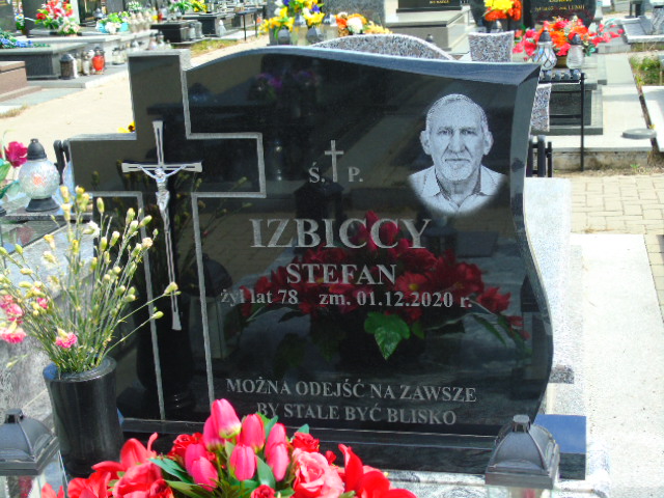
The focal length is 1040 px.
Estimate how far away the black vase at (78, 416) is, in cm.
199.3
